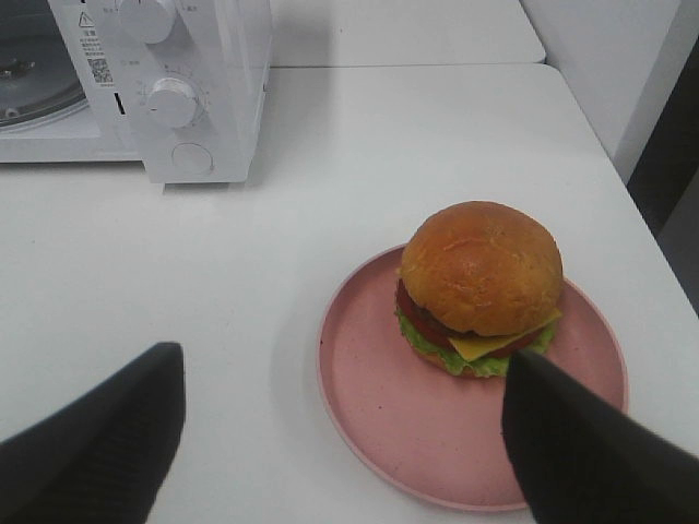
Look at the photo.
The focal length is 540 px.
Please tell me the depth of the burger seen at [481, 284] as seen from the camera. Use cm. Return JSON.
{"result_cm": 33.4}
How far into the scene is pixel [674, 204], counting from the camera (cm)? Return JSON.
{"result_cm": 107.8}
For this image, determine the depth of the round pink plate seen at [371, 419]. Use cm. Return JSON.
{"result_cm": 35.7}
